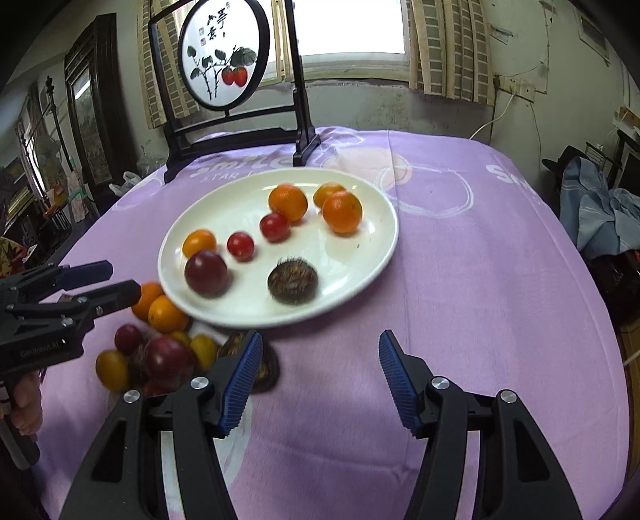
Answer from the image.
> So how far away from us is the spot at pixel (294, 253) in this picture, in cm? Leave out the unit.
24.9
> So how far away from us is the spot at pixel (343, 439) in this picture, in cm? Leave out the unit.
13.0
> So how far away from us is the spot at pixel (462, 211) in this picture, in cm? Leave out the unit.
27.3
